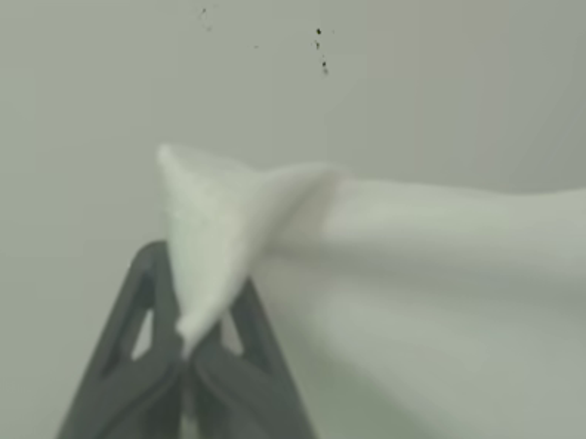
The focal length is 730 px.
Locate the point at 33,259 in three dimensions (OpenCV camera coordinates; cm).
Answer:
(-19.0, 2.9, 51.4)

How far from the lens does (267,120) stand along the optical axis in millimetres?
542

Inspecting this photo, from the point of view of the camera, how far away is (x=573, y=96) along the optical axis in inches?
23.03

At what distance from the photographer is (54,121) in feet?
1.676

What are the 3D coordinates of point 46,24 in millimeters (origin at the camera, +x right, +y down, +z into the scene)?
(-177, -140, 503)

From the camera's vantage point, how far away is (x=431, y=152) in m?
0.566

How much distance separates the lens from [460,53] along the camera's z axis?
568 millimetres

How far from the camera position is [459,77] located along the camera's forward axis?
1.866ft

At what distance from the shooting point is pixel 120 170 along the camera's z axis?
0.522 metres

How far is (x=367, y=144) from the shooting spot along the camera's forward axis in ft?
1.829

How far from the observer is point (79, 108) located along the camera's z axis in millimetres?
514
